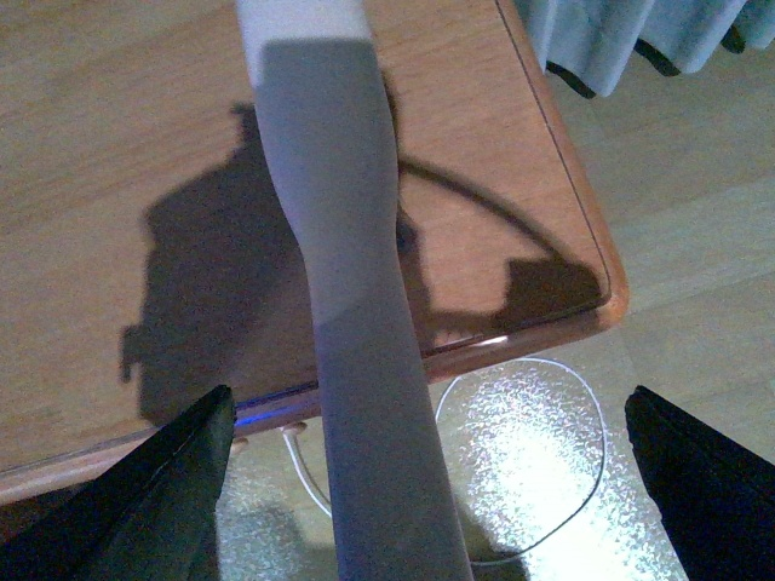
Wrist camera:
left-right and up-down from the tool axis to the brush handle at pixel x=378, y=420: 0.010 m to the left / 0.004 m down
depth of the brush handle at pixel x=378, y=420: 0.101 m
